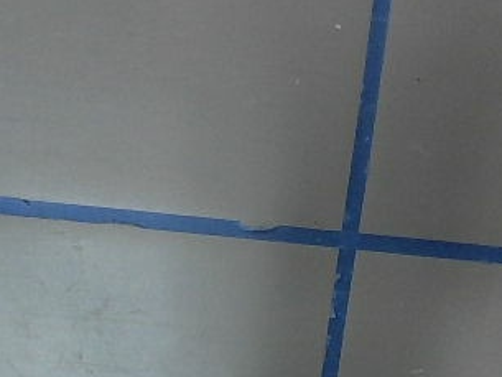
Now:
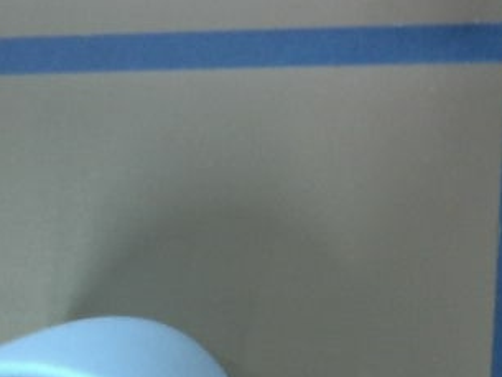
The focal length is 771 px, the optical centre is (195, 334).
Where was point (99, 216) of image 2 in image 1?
out of view
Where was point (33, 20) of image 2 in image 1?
out of view
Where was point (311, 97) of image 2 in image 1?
out of view
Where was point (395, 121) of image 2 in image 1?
out of view
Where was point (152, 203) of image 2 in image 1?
out of view
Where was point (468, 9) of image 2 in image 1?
out of view
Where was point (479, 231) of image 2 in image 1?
out of view
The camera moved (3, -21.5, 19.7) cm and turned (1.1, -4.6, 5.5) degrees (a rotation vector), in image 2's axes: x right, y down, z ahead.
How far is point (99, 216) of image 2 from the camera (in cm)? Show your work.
Match in image 1: out of view, so can't triangulate
Estimated depth: about 21.7 cm
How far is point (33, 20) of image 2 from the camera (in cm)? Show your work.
Match in image 1: out of view, so can't triangulate
Estimated depth: about 20.9 cm
